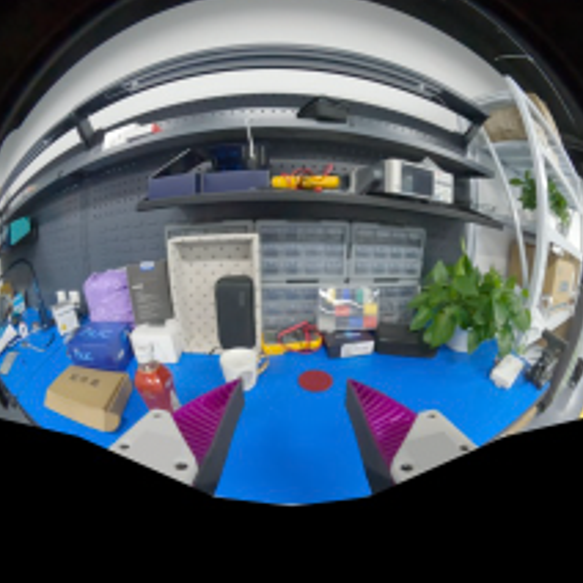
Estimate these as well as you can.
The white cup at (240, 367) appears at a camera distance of 557 millimetres.
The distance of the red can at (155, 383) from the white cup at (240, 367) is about 262 millimetres.
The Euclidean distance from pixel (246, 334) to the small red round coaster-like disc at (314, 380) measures 238 millimetres.
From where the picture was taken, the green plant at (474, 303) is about 553 millimetres away.
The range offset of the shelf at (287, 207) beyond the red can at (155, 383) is 509 millimetres.
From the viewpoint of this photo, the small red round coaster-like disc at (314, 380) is 591 millimetres away.
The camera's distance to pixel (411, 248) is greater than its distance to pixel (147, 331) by 121 millimetres.
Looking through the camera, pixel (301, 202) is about 822 millimetres away.
